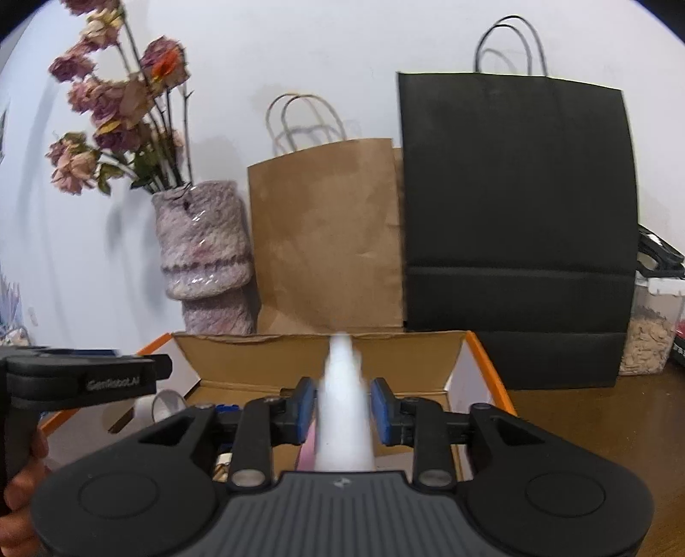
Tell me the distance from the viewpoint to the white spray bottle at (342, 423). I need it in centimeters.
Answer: 11.1
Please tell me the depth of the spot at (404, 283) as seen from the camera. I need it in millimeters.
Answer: 321
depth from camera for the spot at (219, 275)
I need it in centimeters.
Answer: 38.8
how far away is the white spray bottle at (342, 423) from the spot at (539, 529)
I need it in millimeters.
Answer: 82
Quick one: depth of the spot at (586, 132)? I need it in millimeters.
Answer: 205
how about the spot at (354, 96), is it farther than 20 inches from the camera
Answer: nope
